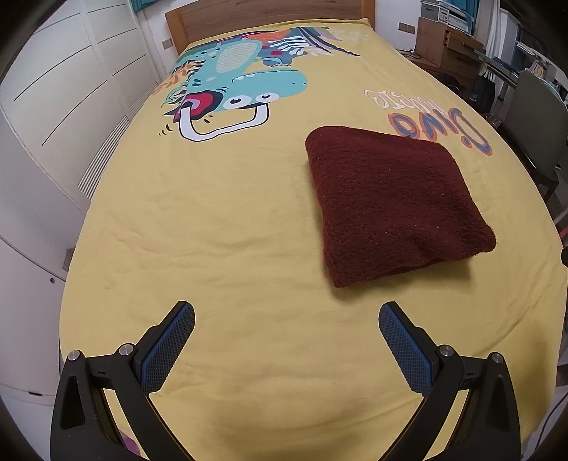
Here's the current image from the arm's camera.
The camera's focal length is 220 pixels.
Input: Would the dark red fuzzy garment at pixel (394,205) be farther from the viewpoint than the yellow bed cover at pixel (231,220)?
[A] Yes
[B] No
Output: [B]
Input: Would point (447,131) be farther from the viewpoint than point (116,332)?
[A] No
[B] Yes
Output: [B]
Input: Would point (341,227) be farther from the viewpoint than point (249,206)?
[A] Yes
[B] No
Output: [B]
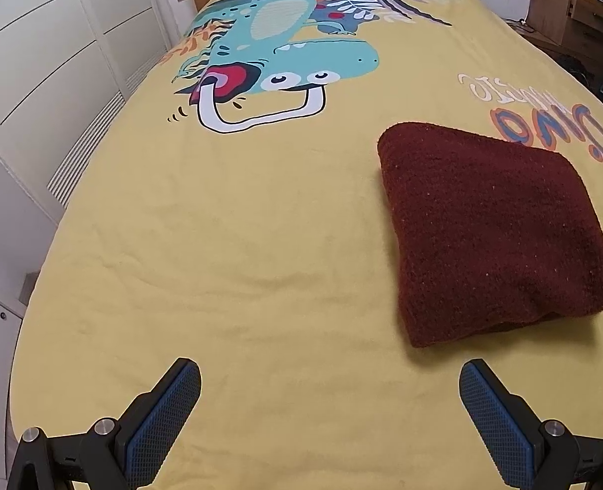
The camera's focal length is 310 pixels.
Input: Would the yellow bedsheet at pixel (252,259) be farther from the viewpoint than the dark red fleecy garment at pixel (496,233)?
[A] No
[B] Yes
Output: [B]
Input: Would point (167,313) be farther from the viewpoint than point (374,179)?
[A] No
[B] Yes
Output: [A]
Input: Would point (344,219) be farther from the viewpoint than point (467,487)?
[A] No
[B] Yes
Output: [B]
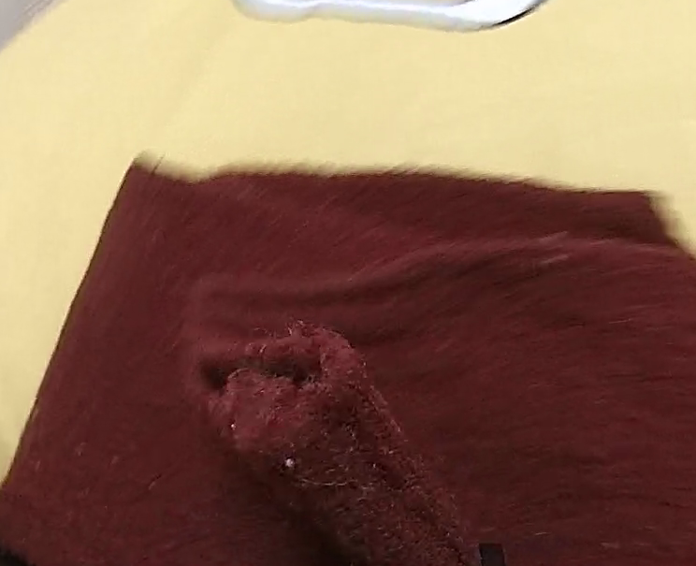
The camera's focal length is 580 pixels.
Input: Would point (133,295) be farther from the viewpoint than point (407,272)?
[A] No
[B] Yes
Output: [B]
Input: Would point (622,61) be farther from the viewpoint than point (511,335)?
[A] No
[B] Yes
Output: [B]
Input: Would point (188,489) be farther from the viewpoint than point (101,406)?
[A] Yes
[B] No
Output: [B]
